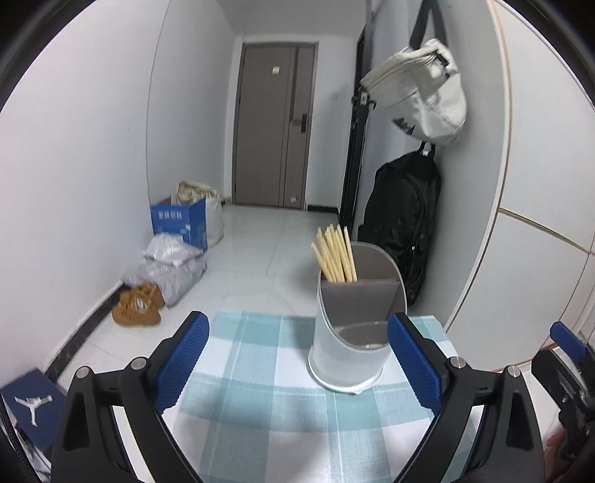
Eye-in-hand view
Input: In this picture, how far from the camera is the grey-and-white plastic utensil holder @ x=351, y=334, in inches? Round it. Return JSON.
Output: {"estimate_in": 9}
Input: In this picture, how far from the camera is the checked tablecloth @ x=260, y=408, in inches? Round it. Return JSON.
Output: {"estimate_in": 9}
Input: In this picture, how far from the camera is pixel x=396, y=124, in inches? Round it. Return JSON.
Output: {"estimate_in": 18}
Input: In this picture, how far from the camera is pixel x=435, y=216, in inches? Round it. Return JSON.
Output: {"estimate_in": 20}
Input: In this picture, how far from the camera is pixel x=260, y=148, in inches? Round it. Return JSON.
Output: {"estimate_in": 92}
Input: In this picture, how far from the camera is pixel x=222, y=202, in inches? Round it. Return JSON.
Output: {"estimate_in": 99}
